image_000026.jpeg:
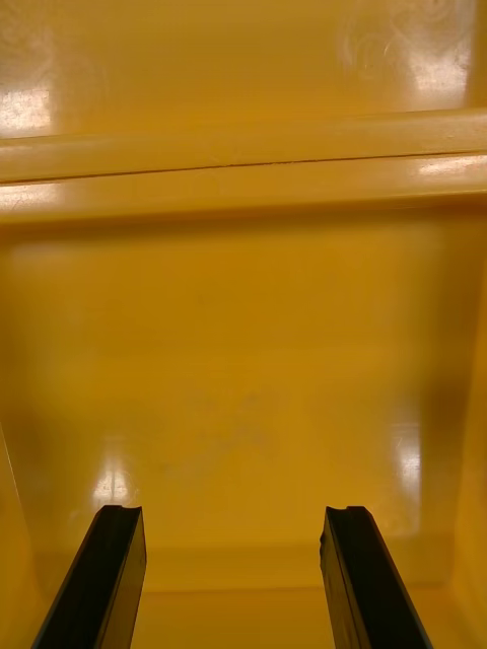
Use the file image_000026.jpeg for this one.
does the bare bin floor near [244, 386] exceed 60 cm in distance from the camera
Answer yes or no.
No
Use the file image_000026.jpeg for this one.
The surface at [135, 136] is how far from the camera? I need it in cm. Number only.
15.0
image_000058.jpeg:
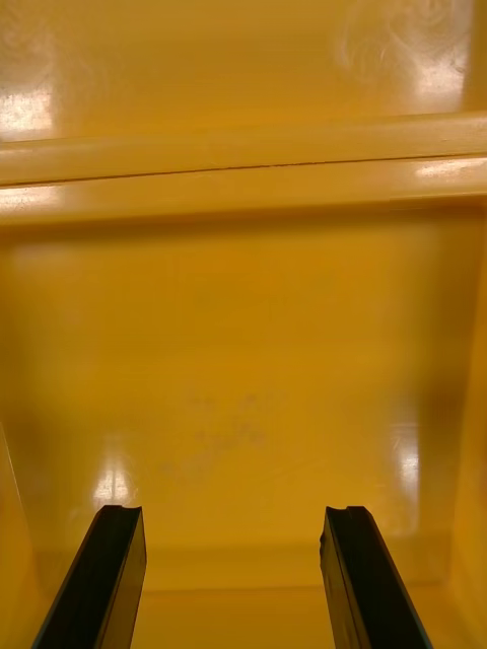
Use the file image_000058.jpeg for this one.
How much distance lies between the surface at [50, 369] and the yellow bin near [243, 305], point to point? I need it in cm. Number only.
12.7
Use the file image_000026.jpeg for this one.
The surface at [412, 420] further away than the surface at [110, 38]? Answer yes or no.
Yes
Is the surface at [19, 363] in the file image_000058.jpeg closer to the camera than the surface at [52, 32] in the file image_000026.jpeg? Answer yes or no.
No
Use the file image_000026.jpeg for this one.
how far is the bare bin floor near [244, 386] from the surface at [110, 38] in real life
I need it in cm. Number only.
19.9
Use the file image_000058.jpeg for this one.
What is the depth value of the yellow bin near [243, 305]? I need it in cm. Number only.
23.6
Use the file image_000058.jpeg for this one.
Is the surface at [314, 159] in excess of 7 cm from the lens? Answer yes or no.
Yes
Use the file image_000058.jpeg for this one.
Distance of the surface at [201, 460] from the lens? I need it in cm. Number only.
26.5
